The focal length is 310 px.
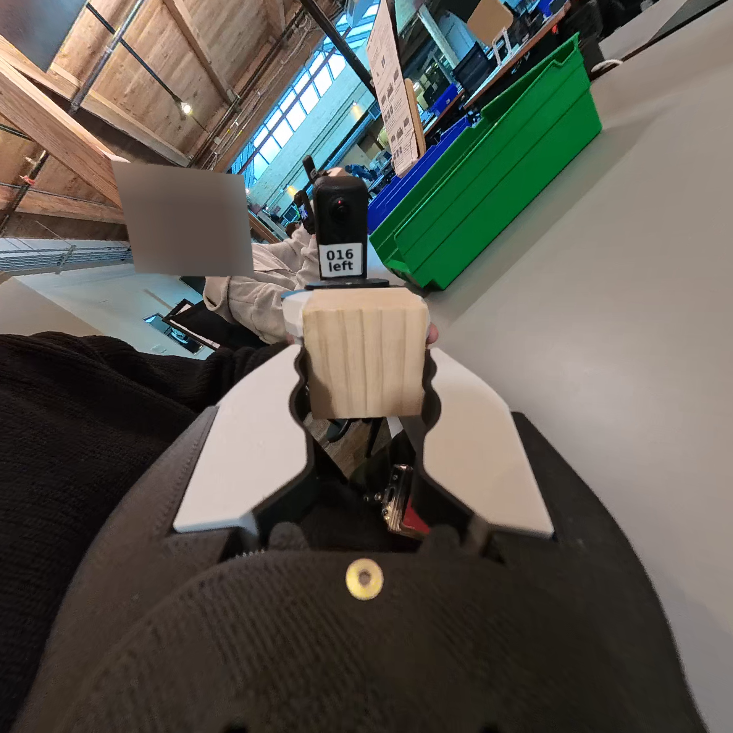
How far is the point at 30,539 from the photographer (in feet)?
0.601

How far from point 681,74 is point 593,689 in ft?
1.774

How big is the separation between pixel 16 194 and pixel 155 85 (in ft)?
6.700

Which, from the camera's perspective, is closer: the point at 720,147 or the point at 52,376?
the point at 720,147

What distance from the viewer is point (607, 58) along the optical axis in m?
0.532

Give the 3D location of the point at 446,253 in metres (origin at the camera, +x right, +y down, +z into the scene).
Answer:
(0.103, -0.146, 0.399)

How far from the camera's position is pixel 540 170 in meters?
0.378

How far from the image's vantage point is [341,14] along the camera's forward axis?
4860mm

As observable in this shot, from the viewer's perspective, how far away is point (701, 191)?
0.682 feet

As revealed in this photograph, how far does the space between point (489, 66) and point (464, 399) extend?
6.556 m

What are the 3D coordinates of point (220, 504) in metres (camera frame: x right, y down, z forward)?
(-0.031, 0.029, 0.065)

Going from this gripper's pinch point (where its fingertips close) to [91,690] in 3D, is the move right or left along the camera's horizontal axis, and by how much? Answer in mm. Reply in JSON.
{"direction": "left", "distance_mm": 35}

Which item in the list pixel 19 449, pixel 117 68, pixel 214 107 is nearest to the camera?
pixel 19 449

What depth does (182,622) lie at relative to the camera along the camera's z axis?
45 mm

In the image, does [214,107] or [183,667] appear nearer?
[183,667]

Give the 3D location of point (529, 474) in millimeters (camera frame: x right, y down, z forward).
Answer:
(39, 26, 73)

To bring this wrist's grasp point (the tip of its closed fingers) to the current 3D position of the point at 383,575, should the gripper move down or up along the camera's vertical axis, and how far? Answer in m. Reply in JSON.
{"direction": "down", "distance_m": 0.042}

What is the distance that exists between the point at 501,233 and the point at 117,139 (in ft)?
16.737

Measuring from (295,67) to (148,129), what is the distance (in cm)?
266.5

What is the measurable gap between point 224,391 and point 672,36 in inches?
29.46

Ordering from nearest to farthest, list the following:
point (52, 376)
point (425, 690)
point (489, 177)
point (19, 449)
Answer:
point (425, 690) → point (19, 449) → point (52, 376) → point (489, 177)

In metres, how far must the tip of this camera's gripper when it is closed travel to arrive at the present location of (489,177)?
0.345

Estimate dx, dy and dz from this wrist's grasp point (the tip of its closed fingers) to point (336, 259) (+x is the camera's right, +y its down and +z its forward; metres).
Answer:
(-0.027, -0.090, 0.134)

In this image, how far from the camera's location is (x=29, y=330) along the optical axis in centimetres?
311.8

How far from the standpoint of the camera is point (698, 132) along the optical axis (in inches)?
9.74

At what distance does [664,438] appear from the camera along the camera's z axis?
5.44 inches
